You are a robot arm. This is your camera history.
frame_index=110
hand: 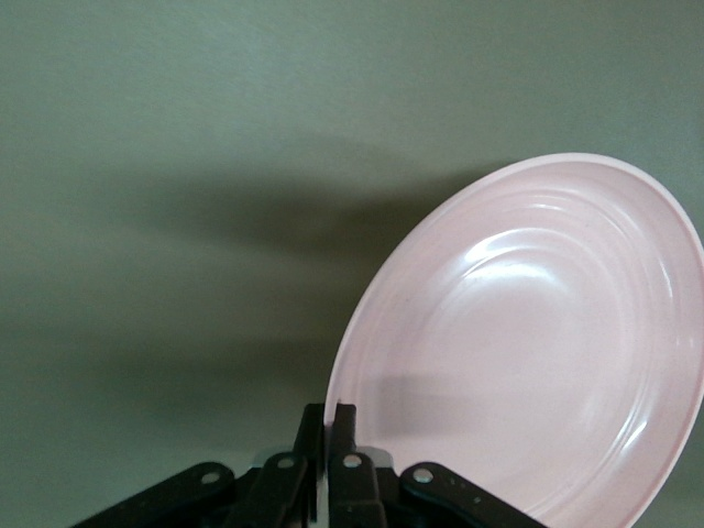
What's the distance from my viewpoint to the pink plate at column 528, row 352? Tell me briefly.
Maybe 9.2in.

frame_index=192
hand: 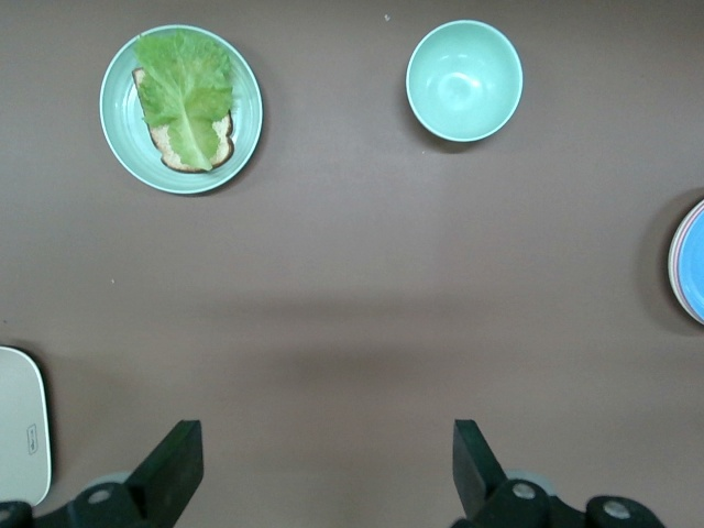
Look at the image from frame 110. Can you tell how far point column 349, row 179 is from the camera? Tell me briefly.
It's 9.3in away.

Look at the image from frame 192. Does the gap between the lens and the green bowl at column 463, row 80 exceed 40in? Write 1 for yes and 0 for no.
0

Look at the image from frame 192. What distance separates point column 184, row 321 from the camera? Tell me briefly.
Looks like 22.6in.

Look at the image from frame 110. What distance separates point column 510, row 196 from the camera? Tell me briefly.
I'd say 7.9in.

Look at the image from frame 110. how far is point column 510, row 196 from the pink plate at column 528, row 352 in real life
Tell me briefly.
About 3.5in.

